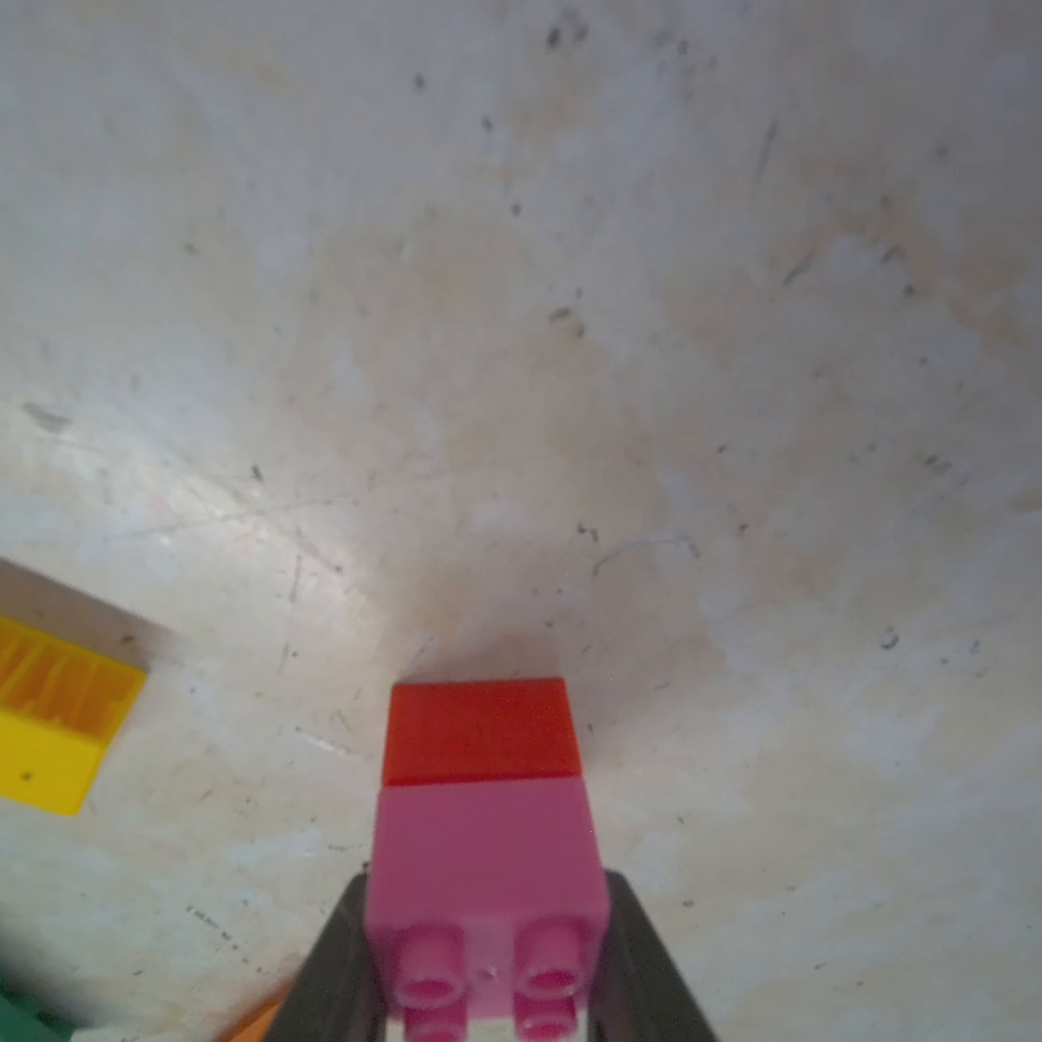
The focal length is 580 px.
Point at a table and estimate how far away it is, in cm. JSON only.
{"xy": [844, 362], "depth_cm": 7.8}
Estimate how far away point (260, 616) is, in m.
0.096
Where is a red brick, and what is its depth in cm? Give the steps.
Position in the image: (481, 732)
Endpoints: (386, 736), (573, 726)
Size in the image = √((573 - 386)² + (736 - 726)²) = 187 px
True size ≈ 3.1 cm
Distance from the camera = focal length · true size / size in the image = 580 · 3.1 / 187 = 9.6 cm
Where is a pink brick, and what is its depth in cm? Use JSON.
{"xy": [484, 847], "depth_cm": 8.1}
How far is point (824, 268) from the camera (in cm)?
7.2
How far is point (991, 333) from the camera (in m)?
0.077
